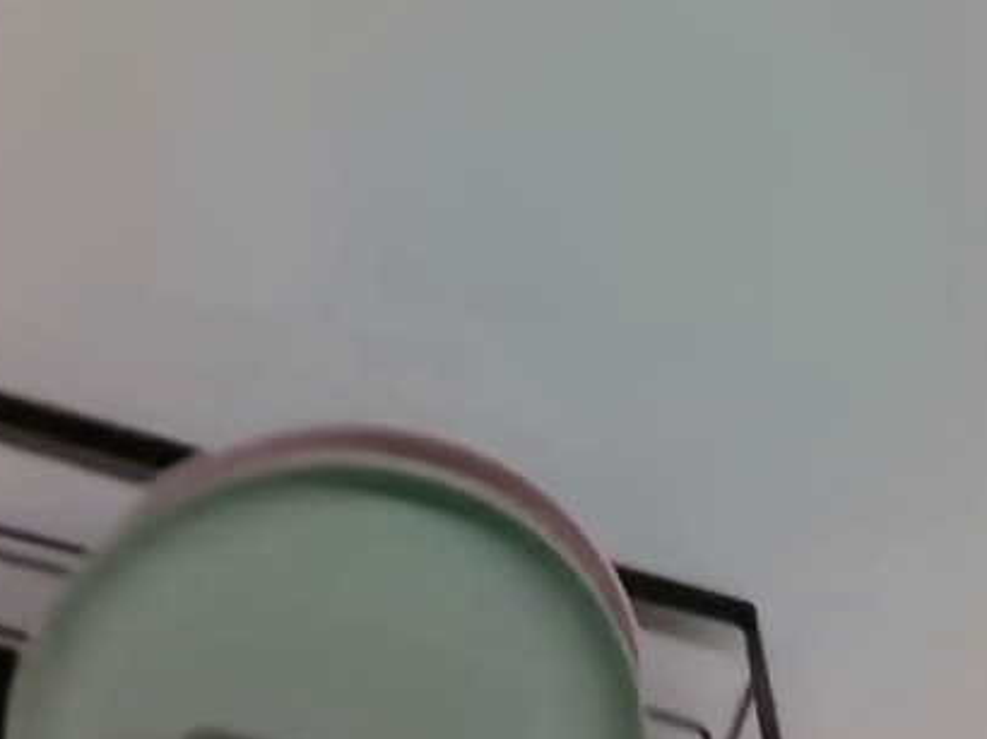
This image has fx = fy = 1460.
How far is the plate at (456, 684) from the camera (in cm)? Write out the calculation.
Real size ~ 17.7 cm
Opposite edges: (37, 642), (624, 642)
Apparent size = 624 - 37 = 587 px
Depth = focal length * real size / apparent size = 1460 * 17.7 / 587 = 44.0 cm
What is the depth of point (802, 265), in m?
0.557
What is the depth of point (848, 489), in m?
0.586
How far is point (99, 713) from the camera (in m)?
0.459
